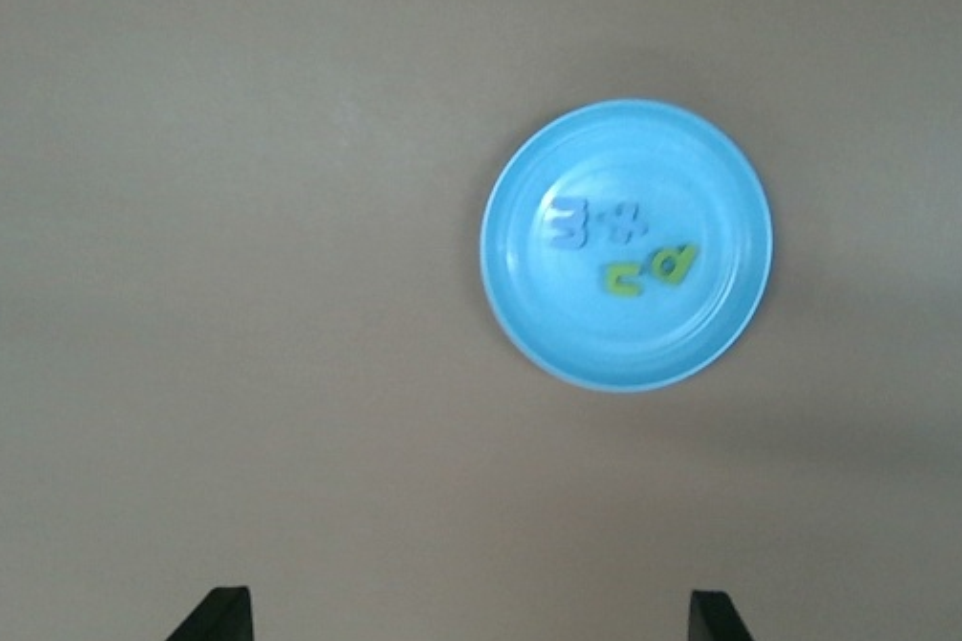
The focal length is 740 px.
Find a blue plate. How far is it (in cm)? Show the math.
Pixel: (628, 238)
Edge pixels: (626, 100), (626, 391)
Apparent span = 391 - 100 = 291 px
True span ≈ 20.1 cm
Distance = focal length · true span / apparent span = 740 · 20.1 / 291 = 51.1 cm
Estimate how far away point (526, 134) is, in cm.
52.7
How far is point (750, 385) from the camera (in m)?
0.547
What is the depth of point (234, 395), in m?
0.584
